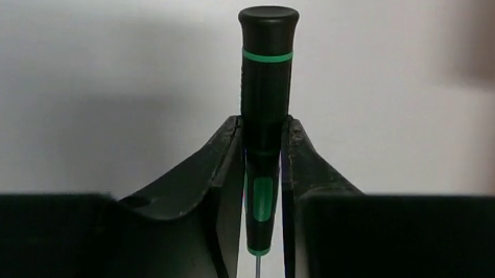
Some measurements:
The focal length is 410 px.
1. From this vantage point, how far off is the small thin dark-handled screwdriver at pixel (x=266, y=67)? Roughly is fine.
125 mm.
